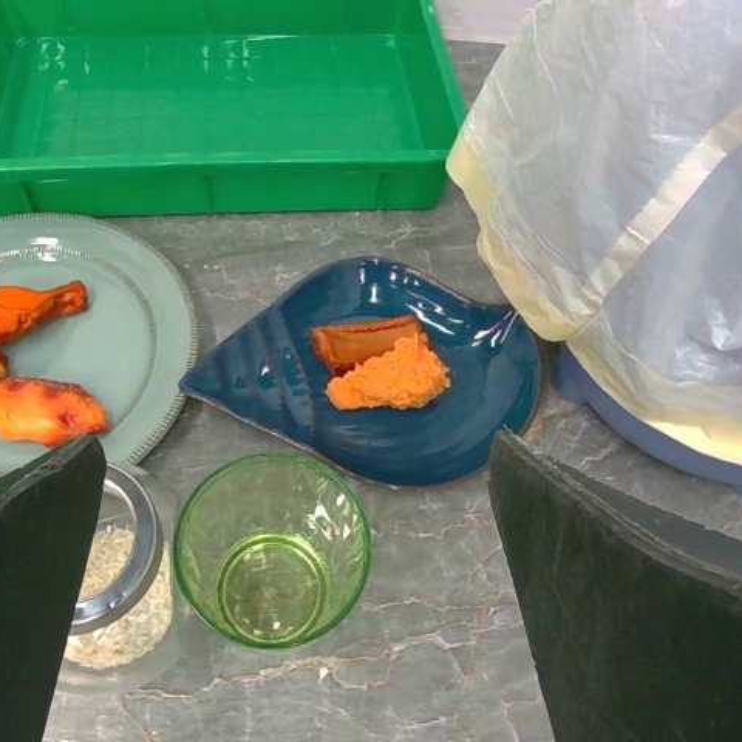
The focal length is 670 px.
Q: How far to go forward till I'm level with the teal plate at [118, 348]?
A: 19.8 centimeters
Q: How far apart are the jaw tips and the blue dish at [260, 377]?
A: 25.9 centimeters
Q: Should you shift left or right to be lined up with the teal plate at [118, 348]?
A: left
